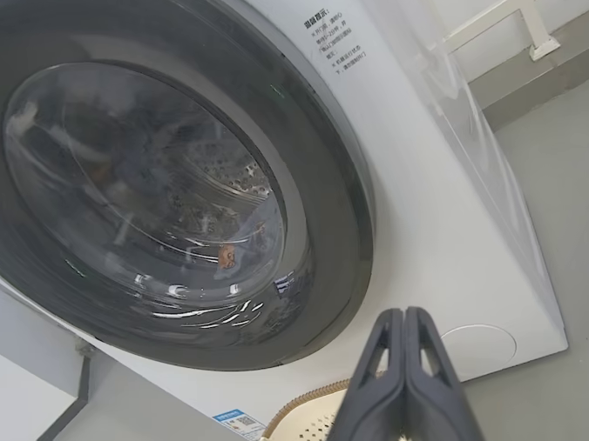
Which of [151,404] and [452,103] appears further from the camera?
[151,404]

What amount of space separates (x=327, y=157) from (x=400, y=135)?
0.221 feet

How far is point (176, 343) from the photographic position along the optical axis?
55.3 cm

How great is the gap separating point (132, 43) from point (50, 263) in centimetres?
31.1

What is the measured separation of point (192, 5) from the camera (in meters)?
0.30

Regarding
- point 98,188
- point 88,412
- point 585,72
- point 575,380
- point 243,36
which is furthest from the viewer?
point 88,412

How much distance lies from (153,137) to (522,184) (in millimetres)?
669

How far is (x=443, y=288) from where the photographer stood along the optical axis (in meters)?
0.43

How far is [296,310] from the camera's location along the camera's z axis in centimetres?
45.4

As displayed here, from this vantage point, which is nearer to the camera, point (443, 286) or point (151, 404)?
point (443, 286)

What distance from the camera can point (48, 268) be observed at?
55.1cm

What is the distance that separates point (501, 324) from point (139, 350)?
17.56 inches

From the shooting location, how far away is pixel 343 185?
0.35m

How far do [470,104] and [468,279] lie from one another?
0.29m

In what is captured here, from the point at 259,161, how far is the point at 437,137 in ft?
0.50

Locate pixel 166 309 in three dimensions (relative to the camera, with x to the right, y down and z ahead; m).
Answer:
(-0.151, 0.110, 0.553)

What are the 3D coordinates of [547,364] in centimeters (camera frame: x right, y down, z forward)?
(31.6, 18.2, 47.3)

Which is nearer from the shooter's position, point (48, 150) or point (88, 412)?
point (48, 150)

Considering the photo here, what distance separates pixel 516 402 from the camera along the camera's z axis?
1.536ft

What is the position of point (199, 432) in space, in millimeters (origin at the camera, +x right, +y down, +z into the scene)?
(-205, 468, 962)

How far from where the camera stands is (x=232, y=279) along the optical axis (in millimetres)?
552

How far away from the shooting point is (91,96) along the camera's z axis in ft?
1.43

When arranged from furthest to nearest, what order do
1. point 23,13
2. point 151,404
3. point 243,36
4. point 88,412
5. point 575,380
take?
1. point 88,412
2. point 151,404
3. point 575,380
4. point 23,13
5. point 243,36
